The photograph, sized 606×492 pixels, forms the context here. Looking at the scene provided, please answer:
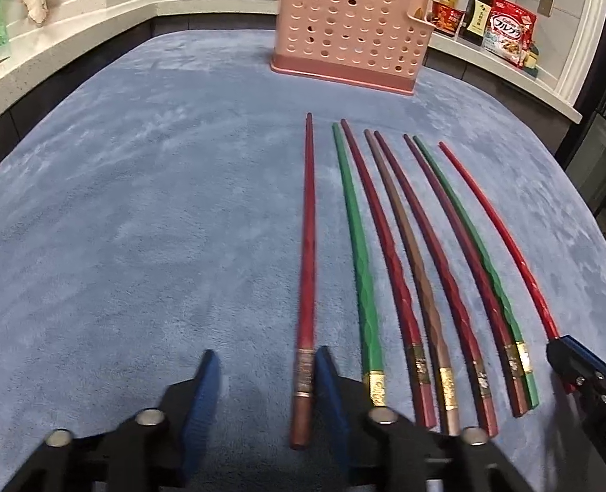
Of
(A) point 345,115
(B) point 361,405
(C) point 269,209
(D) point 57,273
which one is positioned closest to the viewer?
(B) point 361,405

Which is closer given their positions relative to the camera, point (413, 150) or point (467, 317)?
point (467, 317)

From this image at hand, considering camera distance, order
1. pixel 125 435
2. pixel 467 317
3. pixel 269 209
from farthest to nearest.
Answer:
pixel 269 209 → pixel 467 317 → pixel 125 435

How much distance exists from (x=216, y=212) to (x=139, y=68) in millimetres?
294

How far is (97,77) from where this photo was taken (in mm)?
292

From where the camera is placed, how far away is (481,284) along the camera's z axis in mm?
171

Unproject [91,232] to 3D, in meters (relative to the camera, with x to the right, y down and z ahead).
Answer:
(-0.114, -0.010, 0.145)

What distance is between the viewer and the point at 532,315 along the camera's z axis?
16.8cm

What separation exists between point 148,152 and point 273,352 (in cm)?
16.2

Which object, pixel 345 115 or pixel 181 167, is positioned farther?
pixel 345 115

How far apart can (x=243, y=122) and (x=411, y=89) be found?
0.840 ft

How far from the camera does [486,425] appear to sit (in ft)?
0.370

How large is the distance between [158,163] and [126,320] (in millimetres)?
113

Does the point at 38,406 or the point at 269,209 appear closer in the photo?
the point at 38,406

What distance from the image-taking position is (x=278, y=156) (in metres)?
0.211

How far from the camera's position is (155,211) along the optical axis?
0.161 meters

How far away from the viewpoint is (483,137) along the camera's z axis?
1.094 ft

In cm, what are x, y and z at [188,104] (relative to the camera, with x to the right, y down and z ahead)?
(-9.7, -12.9, 24.8)

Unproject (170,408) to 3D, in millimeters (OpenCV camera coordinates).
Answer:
(-36, 45, 73)

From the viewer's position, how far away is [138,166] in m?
0.184

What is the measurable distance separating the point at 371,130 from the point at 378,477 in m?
0.263

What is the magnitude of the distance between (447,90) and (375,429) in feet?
1.744

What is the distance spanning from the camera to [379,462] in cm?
6.1
